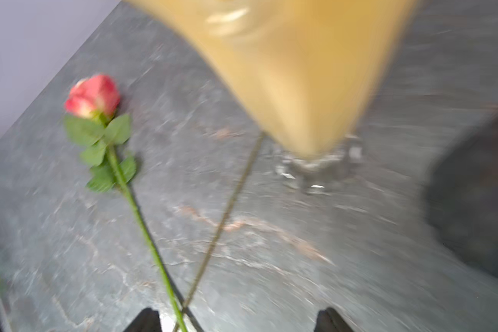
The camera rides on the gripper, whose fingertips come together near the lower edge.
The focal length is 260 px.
**Question:** What's the spacing between the jaw tips and the yellow vase? No need to be exact. Say it as you would aloud.
**Answer:** Ten centimetres

